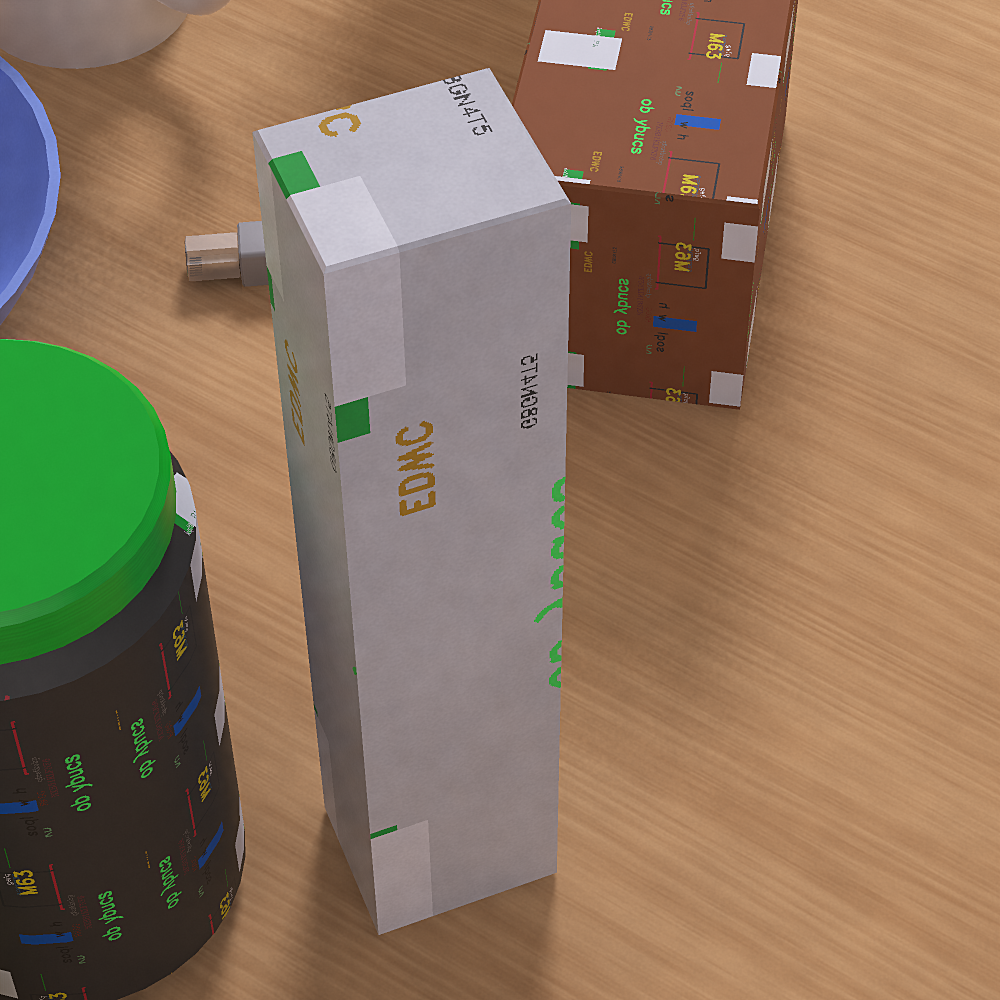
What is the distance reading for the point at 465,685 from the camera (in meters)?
0.530

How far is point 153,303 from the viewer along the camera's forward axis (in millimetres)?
722

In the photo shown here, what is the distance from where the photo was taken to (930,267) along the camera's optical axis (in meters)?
0.729

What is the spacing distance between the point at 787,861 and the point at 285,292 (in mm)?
216

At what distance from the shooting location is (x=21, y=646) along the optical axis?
0.477m

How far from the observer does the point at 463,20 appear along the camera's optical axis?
80.0cm

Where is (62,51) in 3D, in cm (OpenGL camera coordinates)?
(-13.3, 13.7, -78.1)

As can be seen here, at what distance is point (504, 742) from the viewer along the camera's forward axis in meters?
0.551

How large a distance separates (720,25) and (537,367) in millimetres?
245

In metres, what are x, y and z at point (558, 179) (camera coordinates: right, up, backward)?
(0.015, 0.080, -0.642)

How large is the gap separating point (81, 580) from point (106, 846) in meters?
0.079

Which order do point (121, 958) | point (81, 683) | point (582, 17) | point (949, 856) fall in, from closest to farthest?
point (81, 683)
point (121, 958)
point (949, 856)
point (582, 17)

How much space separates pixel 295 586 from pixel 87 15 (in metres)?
0.215

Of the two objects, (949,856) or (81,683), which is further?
(949,856)

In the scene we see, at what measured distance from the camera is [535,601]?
1.696 feet

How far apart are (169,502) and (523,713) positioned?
9.7 centimetres

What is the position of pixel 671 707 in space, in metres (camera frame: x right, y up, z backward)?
(0.042, -0.051, -0.632)

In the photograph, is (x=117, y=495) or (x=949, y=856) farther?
(x=949, y=856)

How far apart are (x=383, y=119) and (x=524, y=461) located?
0.073 meters

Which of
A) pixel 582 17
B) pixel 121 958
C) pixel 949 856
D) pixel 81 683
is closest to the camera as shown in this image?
pixel 81 683

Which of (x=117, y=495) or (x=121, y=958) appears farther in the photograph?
(x=121, y=958)

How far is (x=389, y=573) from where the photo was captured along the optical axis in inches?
19.35

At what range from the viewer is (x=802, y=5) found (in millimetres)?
803
